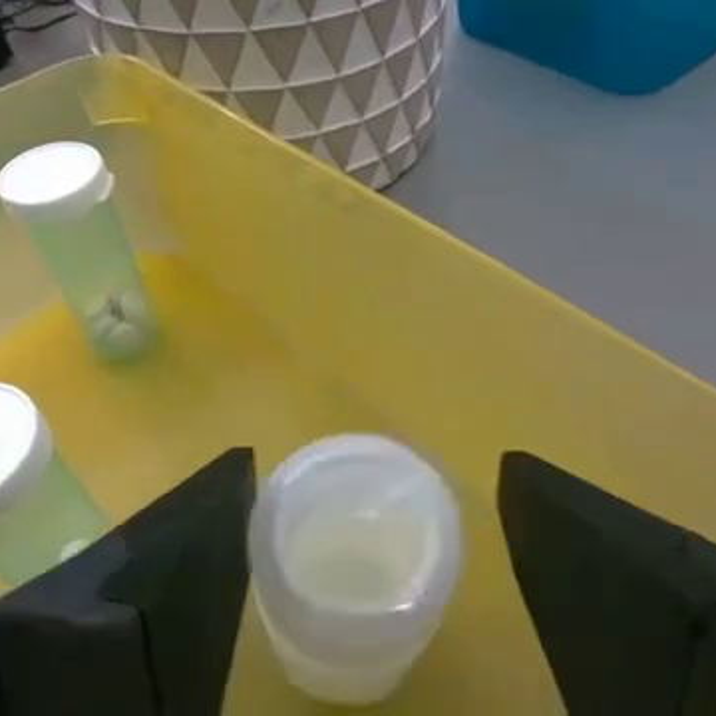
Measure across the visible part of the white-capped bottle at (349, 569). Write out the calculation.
Real span ≈ 3.0 cm
Endpoints: (251, 569), (460, 569)
Span in the image = 460 − 251 = 209 px
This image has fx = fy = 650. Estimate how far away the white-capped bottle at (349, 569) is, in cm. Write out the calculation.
Depth = focal length × real span / span in the image = 650 × 3.0 / 209 = 9.3 cm
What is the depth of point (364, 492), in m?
0.096
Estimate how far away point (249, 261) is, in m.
0.193
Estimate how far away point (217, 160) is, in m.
0.174
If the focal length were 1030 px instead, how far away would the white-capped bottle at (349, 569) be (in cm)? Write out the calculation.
Depth = focal length × real span / span in the image = 1030 × 3.0 / 209 = 14.8 cm
